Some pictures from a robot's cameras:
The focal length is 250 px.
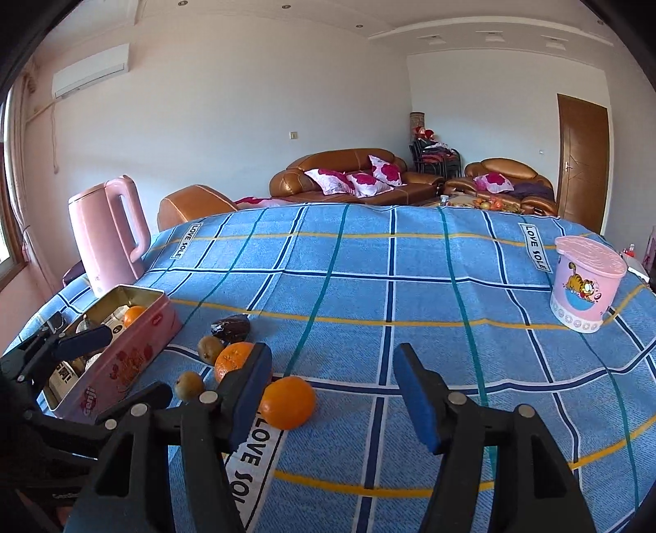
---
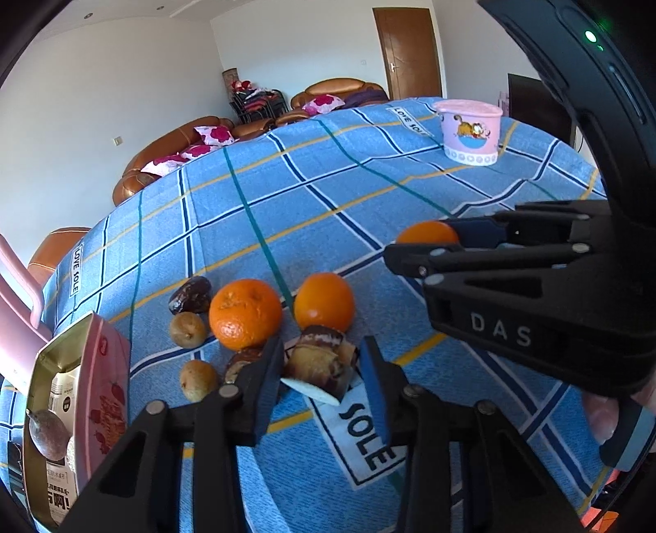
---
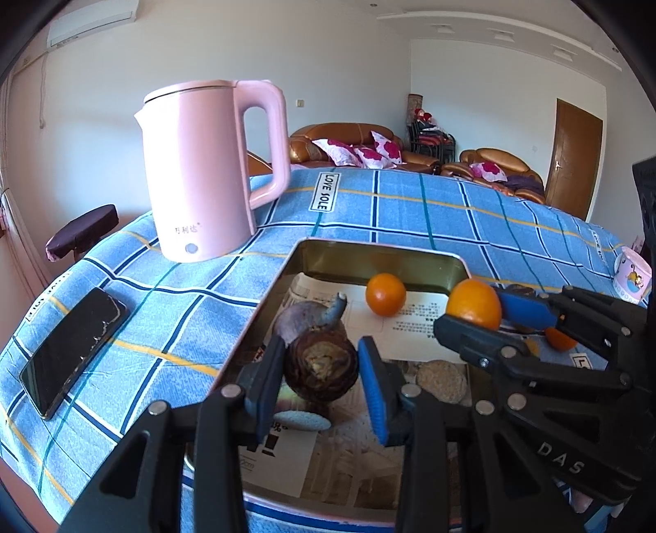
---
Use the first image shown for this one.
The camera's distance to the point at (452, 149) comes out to 3.35 m.
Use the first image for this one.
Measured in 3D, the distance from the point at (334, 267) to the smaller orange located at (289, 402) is 0.21 m.
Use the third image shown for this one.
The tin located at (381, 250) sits 0.21 m from the camera.
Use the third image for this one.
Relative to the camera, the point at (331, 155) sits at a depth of 2.08 m.
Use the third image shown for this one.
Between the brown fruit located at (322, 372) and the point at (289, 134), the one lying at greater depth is the point at (289, 134).
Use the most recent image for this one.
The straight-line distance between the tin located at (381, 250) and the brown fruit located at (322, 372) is 0.14 m.
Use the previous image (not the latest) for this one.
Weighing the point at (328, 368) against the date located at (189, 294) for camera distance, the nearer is the point at (328, 368).
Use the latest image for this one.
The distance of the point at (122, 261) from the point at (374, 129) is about 3.33 m.
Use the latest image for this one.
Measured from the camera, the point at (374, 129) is 2.79 m away.
